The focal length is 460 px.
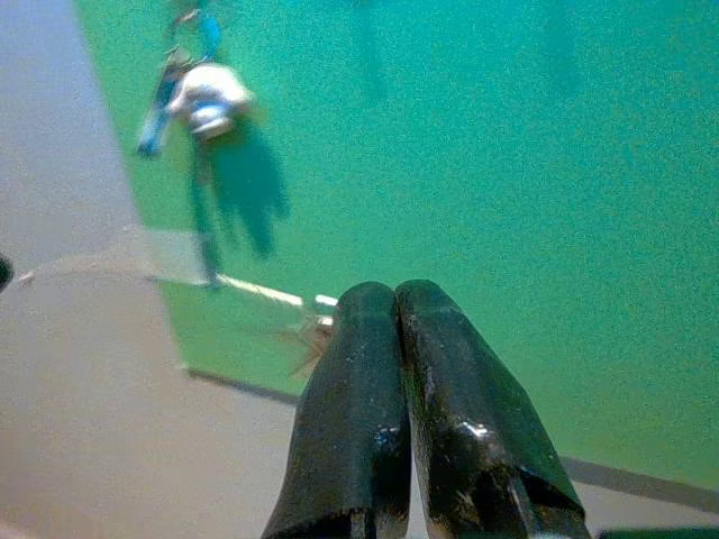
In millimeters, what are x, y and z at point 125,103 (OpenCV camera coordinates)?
(-143, -98, 277)

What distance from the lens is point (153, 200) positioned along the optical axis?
0.30 metres

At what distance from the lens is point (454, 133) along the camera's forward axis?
219 millimetres

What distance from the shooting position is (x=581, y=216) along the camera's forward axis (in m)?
0.21

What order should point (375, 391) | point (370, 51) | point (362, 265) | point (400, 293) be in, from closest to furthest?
point (375, 391), point (400, 293), point (370, 51), point (362, 265)

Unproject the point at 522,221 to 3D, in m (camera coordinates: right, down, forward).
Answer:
(0.080, -0.021, 0.224)

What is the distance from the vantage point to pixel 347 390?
0.06m

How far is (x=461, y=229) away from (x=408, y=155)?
1.85 inches

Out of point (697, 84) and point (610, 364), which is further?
point (610, 364)

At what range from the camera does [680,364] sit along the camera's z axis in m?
0.23

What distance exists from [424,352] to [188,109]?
22.8 cm

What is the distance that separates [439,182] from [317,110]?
0.07m

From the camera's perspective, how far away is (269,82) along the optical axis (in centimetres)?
24.0

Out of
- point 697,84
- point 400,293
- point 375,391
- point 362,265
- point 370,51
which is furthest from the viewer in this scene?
point 362,265

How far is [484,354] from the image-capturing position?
7.2 cm

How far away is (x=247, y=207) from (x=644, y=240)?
0.21 m

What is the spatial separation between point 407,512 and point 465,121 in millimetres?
186

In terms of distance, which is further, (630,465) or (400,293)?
(630,465)

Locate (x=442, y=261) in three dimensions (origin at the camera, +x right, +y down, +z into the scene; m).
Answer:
(0.045, -0.002, 0.248)

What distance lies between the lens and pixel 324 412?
6.2 centimetres

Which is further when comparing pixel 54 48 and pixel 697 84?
pixel 54 48

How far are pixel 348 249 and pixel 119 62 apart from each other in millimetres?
174

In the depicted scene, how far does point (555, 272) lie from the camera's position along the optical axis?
229 mm
